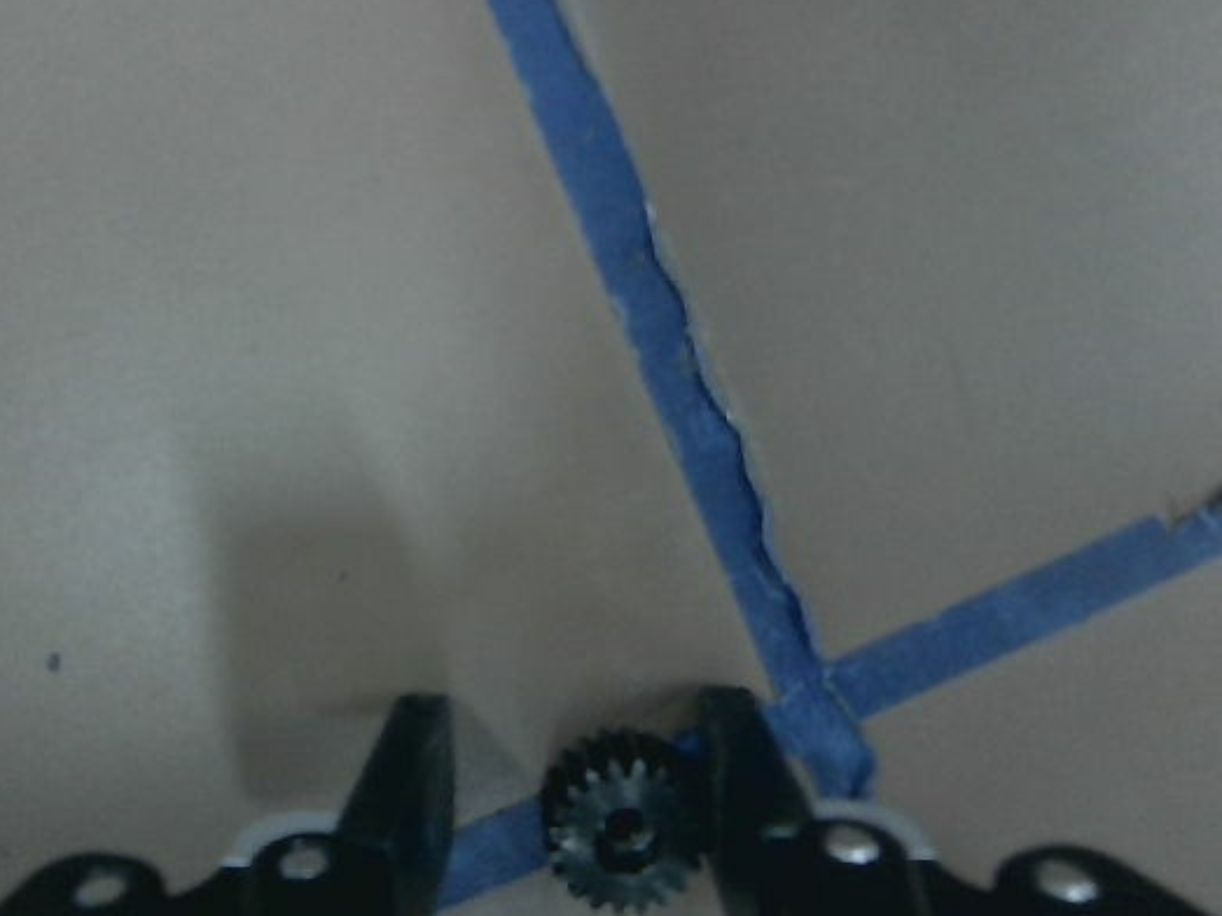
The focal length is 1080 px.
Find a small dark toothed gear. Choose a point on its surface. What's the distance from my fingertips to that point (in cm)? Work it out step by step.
Where the fingertips would meet: pixel (564, 752), depth ≈ 16.0 cm
Small dark toothed gear: pixel (622, 821), depth ≈ 14.9 cm
Forward = object depth - fingertip depth = 14.9 - 16.0 = -1.1 cm
Right of the fingertips ≈ 0.7 cm
Down from the fingertips ≈ 0.5 cm
Total distance = √(forward² + right² + down²) = √((-1.1)² + 0.7² + 0.5²) = 1.4 cm
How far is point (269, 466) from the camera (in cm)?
15.0
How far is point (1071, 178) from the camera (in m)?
0.151
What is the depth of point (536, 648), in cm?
15.4
